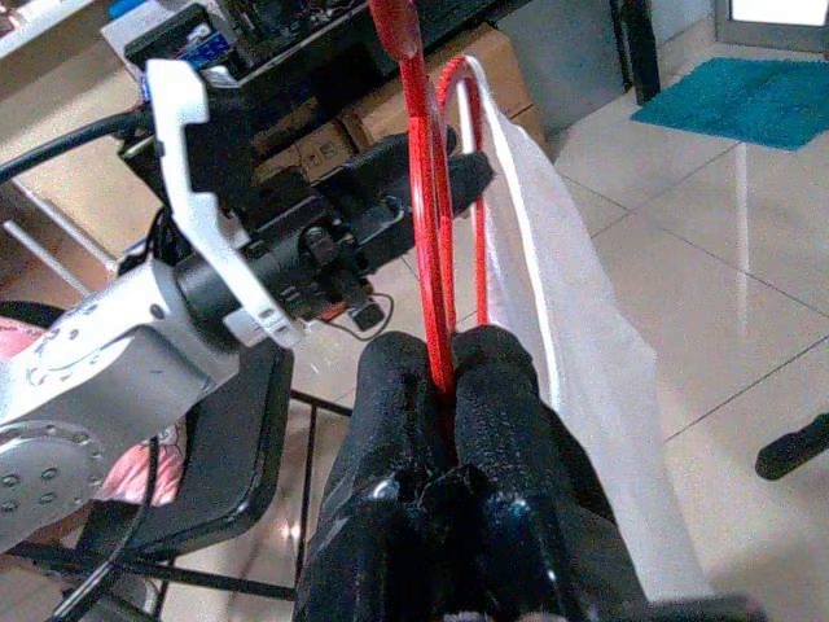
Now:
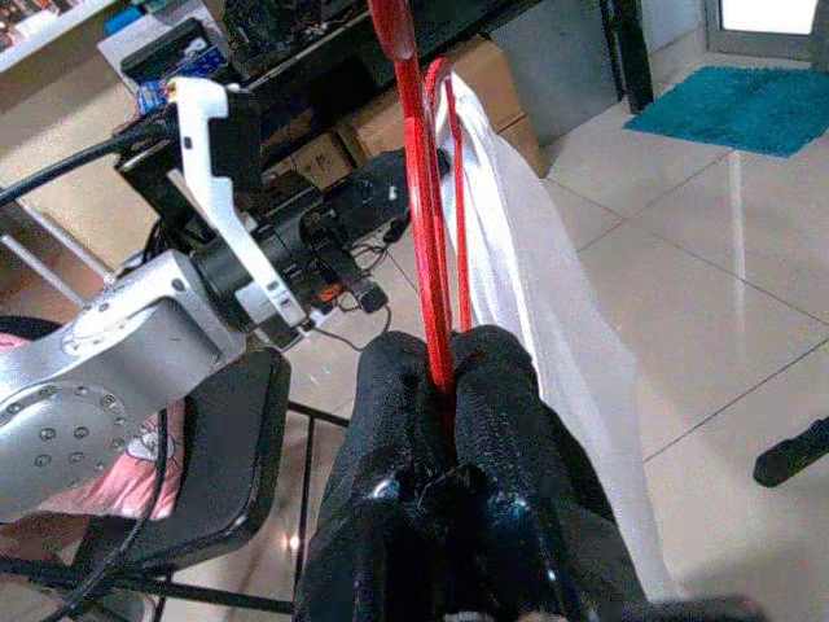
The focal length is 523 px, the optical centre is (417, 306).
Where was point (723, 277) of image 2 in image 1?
[728, 271]
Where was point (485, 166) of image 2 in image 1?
moved
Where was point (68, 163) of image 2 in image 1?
moved
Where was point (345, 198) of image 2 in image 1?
moved
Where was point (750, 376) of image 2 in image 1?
[754, 370]
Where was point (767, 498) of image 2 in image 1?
[769, 492]
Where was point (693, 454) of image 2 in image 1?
[695, 446]
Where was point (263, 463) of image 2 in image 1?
[265, 457]
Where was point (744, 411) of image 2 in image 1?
[747, 404]
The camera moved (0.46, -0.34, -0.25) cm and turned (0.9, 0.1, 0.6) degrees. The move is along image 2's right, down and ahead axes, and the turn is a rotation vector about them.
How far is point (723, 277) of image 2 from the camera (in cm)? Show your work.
In image 1: (728, 271)
Lens distortion: small
With the camera's turn undone = (728, 271) rotated by (-0.9, -0.1, -0.6) degrees = (726, 276)
Parallax in x = 726 − 723 = 3 px, too small to triangulate
Depth by eye ≈ 111.9 cm
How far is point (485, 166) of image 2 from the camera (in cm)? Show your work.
In image 1: it moved, so can't triangulate
Depth by eye ≈ 22.1 cm
